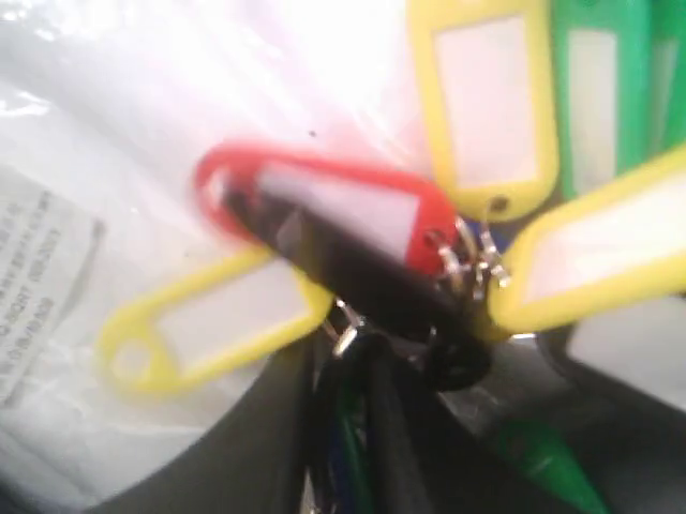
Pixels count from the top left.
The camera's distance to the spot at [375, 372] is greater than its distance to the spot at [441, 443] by 1.0 inches.
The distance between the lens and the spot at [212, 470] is 2.6 inches.
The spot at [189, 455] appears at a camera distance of 2.8 inches.
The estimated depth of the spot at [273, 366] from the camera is 3.8 inches.
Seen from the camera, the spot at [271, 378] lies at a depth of 3.7 inches.
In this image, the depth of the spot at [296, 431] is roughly 3.2 inches.
